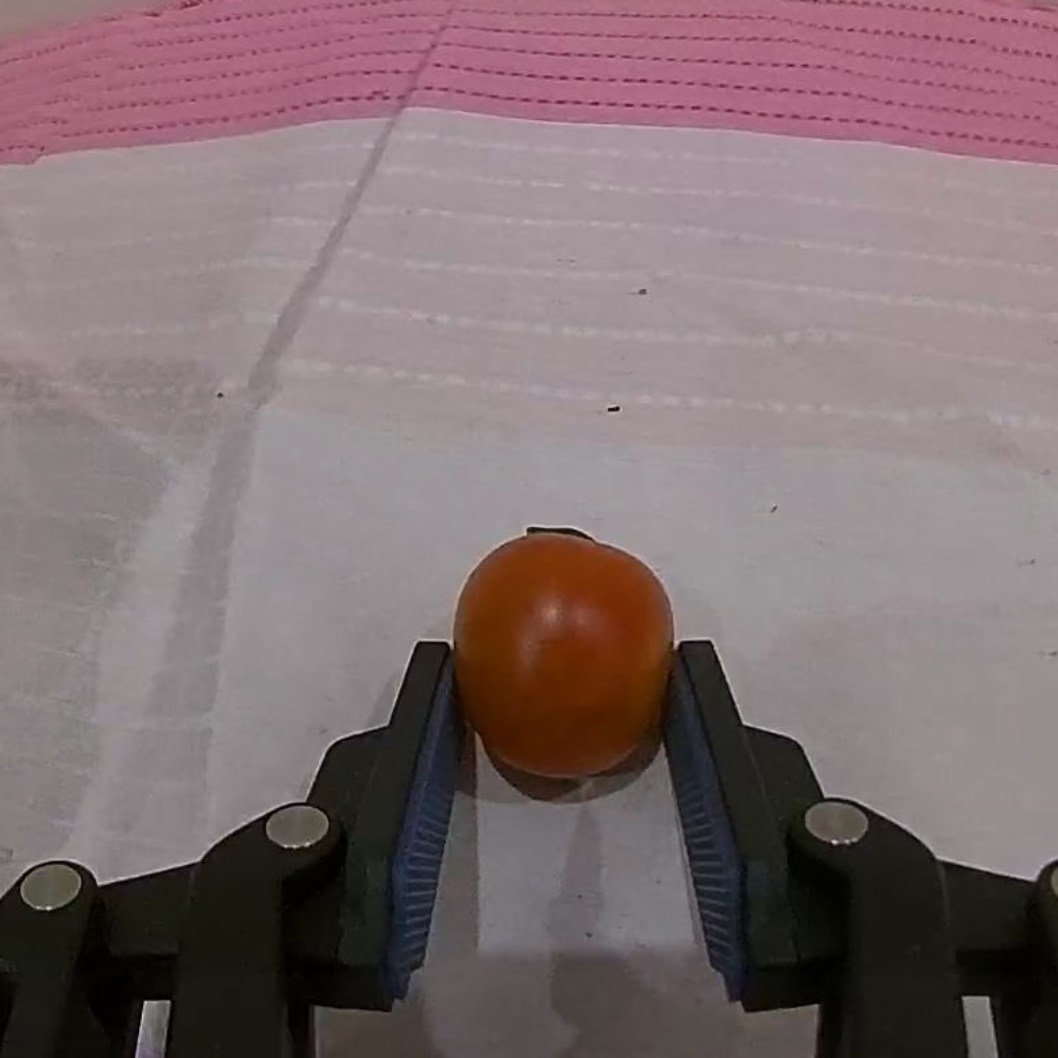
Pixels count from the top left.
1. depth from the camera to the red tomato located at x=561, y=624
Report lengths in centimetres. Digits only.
10.4
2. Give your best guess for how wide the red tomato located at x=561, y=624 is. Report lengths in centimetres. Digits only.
2.8
